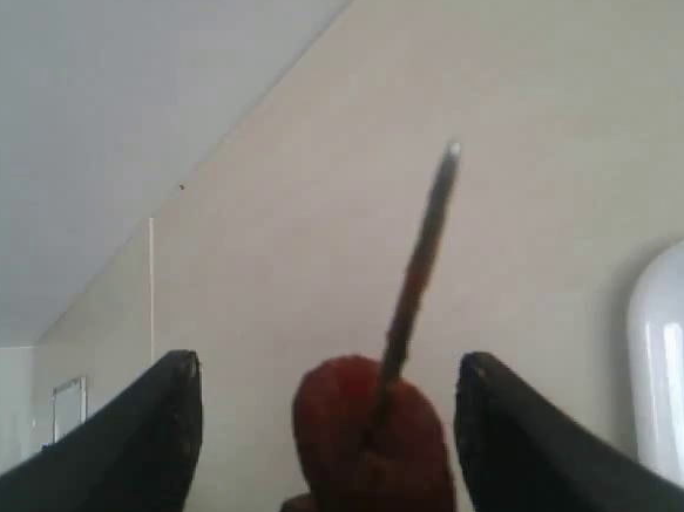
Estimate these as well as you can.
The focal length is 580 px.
the surface at (81,207) observed depth	69.3 cm
viewer distance to the surface at (623,327)	21.5 cm
Euclidean the surface at (33,31)–the surface at (81,207)	35.0 cm
nearest to cam (the surface at (149,20)|the surface at (244,171))	the surface at (149,20)
depth difference (the surface at (31,151) farther than the surface at (604,4))	31.3 cm
distance from the surface at (604,4) to the surface at (31,151)	50.3 cm
camera range to the surface at (33,31)	37.4 cm
est. distance the surface at (244,171) to the surface at (623,327)	36.0 cm
